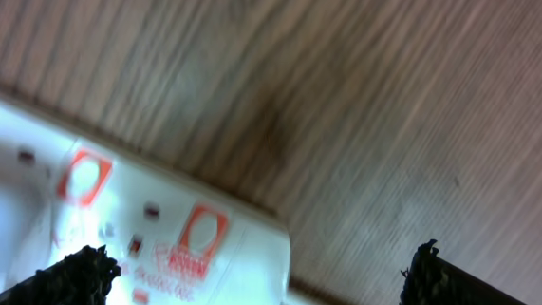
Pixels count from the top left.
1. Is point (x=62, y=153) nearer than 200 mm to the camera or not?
yep
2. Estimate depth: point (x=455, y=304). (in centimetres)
7.5
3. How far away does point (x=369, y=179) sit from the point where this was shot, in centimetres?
15.8
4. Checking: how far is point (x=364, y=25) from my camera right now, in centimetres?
14.4
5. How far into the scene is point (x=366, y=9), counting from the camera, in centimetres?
14.2
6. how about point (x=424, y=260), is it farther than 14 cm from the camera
nope
